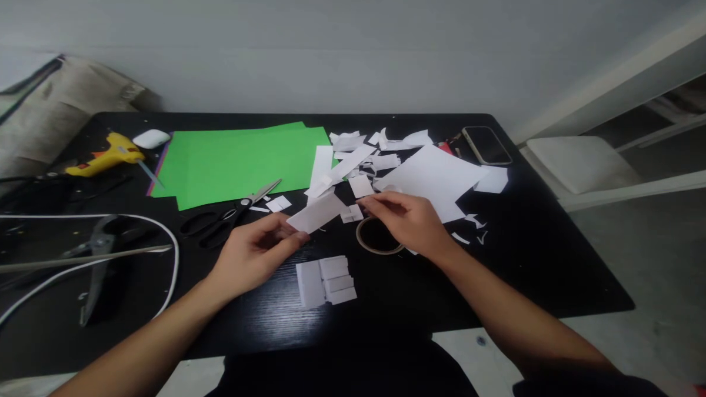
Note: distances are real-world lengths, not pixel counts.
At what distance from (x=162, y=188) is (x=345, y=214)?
0.341 metres

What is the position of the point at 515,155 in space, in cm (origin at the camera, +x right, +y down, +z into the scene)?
(38.4, -13.7, 46.3)

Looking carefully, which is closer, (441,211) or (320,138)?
(441,211)

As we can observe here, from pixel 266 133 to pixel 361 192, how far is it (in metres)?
0.302

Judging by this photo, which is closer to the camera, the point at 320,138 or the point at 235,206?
the point at 235,206

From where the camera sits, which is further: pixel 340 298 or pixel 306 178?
pixel 306 178

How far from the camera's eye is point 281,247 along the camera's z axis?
0.195 metres

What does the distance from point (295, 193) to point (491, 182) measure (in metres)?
0.398

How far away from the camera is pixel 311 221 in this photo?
0.755 feet

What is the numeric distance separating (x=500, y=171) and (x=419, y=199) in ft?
0.918

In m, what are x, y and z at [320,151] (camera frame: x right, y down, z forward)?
(-0.071, -0.138, 0.402)

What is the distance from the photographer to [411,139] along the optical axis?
1.458ft

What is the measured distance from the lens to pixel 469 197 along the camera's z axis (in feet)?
1.348

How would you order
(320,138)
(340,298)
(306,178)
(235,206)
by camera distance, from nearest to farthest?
(340,298) → (235,206) → (306,178) → (320,138)

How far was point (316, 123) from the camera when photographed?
0.704 metres

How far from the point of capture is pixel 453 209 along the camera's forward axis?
1.243 feet

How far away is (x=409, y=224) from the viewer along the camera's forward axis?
23.0 cm

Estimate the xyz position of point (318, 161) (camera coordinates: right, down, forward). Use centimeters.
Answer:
(-7.5, -10.6, 39.4)

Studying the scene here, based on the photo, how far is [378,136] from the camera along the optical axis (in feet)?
1.423

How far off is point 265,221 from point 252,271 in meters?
0.068

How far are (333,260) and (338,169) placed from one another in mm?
226

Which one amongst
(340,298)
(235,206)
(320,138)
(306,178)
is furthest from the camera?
(320,138)

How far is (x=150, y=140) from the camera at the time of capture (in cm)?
35.2
